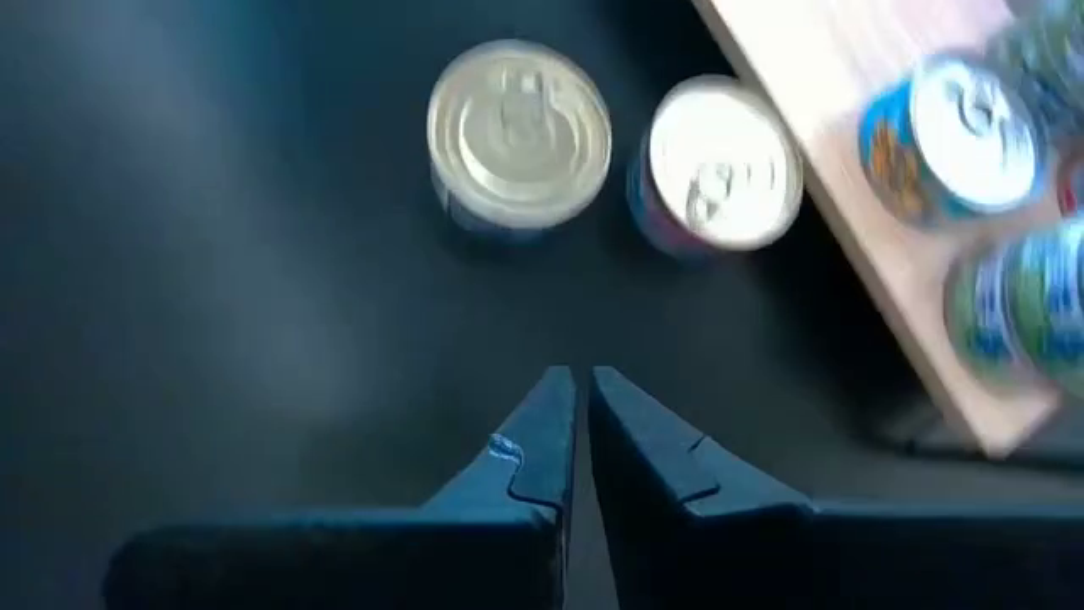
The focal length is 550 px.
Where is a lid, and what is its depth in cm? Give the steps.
Pixel: (724, 161)
Opposite edges: (683, 84), (763, 244)
Size in pixels = sqrt((763 - 683)**2 + (244 - 84)**2) = 179 px
True size ~ 9.1 cm
Depth = focal length * true size / size in pixels = 550 * 9.1 / 179 = 28.0 cm
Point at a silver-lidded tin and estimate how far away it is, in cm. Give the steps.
Pixel: (520, 141)
Opposite edges: (429, 141), (610, 141)
Size in pixels = 610 - 429 = 181 px
True size ~ 8.5 cm
Depth = focal length * true size / size in pixels = 550 * 8.5 / 181 = 25.8 cm
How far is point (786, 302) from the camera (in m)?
0.313
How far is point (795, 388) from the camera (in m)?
0.304
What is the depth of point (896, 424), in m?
0.314
